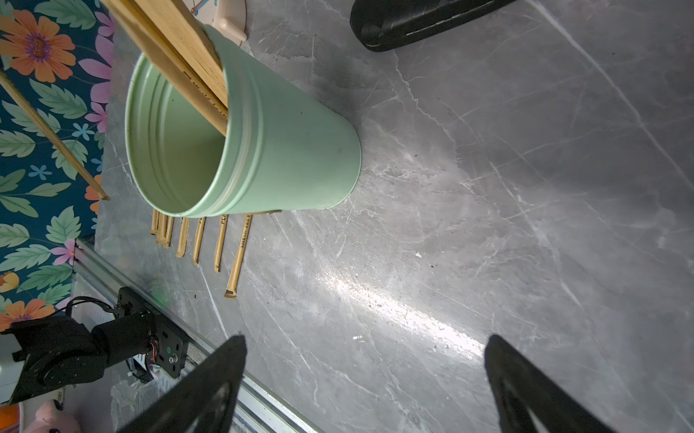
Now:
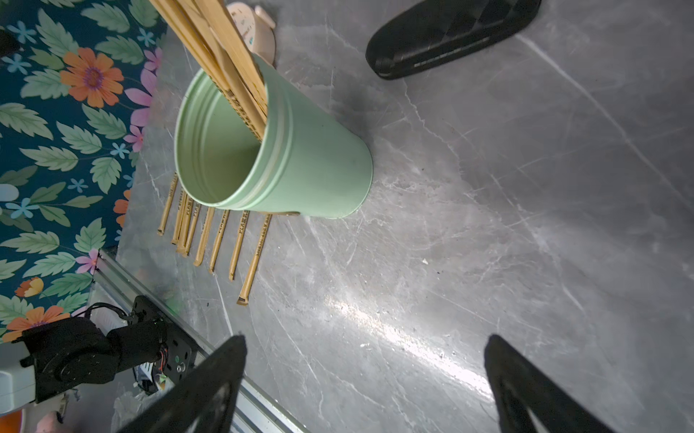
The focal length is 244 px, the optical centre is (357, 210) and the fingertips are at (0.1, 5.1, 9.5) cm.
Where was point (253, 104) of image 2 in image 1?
[206, 97]
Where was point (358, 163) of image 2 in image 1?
[344, 150]
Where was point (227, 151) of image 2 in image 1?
[195, 140]
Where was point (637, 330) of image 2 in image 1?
[634, 326]
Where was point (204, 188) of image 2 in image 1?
[168, 191]
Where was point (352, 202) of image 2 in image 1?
[339, 191]
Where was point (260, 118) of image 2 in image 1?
[218, 113]
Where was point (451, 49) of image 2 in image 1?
[449, 15]
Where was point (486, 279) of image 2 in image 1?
[482, 273]
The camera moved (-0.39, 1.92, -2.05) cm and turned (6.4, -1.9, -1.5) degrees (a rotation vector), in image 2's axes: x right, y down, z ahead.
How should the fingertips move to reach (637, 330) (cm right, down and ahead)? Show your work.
Match in image 1: (634, 326)
Lens distortion: small
Corrected for the turn = (634, 326) rotated by (-6.4, 1.9, 1.5) degrees = (669, 376)
Parallax in y = 376 − 330 = 46 px
Pixels from centre = 376 − 210 = 166 px
Depth = (focal length × move down − pixels from centre × move ahead) ÷ parallax = (244 × 1.92 − 166 × (-2.05)) ÷ 46 = (468.48 − (-340.3)) ÷ 46 = 808.78 ÷ 46 = 17.6 cm
Right of the camera ≈ 20.3 cm
Down from the camera ≈ 8.2 cm
Offset = (right, down, depth) − fingertips = (20.3, 8.2, 17.6) − (0.1, 5.1, 9.5) = (20.2, 3.1, 8.1) cm
Between the fingers? no
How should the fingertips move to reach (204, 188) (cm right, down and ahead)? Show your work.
Match in image 1: (168, 191)
Lens distortion: small
Corrected for the turn = (168, 191) rotated by (-6.4, 1.9, 1.5) degrees = (181, 214)
Parallax in y = 214 − 188 = 26 px
Pixels from centre = 214 − 210 = 4 px
Depth = (focal length × move down − pixels from centre × move ahead) ÷ parallax = (244 × 1.92 − 4 × (-2.05)) ÷ 26 = (468.48 − (-8.2)) ÷ 26 = 476.68 ÷ 26 = 18.3 cm
Right of the camera ≈ -11.6 cm
Down from the camera ≈ -1.5 cm
Offset = (right, down, depth) − fingertips = (-11.6, -1.5, 18.3) − (0.1, 5.1, 9.5) = (-11.7, -6.6, 8.8) cm
Between the fingers? no
